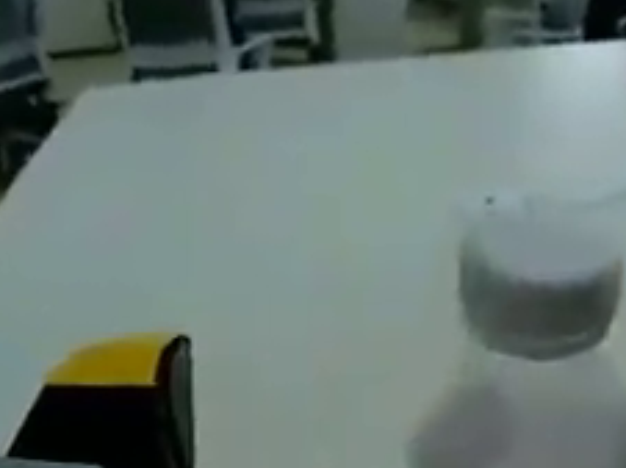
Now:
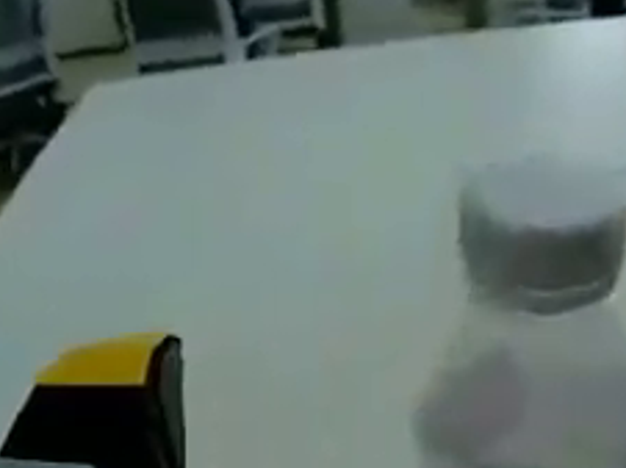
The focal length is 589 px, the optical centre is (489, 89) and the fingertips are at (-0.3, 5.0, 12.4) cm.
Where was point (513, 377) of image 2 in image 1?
[502, 408]
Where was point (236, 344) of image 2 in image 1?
[237, 353]
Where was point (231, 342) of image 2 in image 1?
[231, 350]
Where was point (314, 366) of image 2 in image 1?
[305, 382]
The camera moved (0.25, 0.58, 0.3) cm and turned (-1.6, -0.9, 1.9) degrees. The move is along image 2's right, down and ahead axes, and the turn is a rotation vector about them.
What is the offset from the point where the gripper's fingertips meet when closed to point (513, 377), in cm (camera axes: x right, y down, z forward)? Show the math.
Same point in image 1: (502, 408)
Lens distortion: too large to triangulate
Depth ≈ 10.6 cm
Right of the camera ≈ 0.5 cm
Down from the camera ≈ 5.7 cm
Offset = (right, down, depth) - fingertips = (0.5, 5.7, 10.6) - (-0.3, 5.0, 12.4) = (0.8, 0.7, -1.8) cm
Between the fingers? yes
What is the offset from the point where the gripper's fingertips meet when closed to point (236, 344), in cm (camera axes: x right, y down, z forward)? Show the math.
Same point in image 1: (237, 353)
Lens distortion: too large to triangulate
Depth ≈ 29.6 cm
Right of the camera ≈ -14.7 cm
Down from the camera ≈ 14.8 cm
Offset = (right, down, depth) - fingertips = (-14.7, 14.8, 29.6) - (-0.3, 5.0, 12.4) = (-14.4, 9.8, 17.2) cm
Between the fingers? no
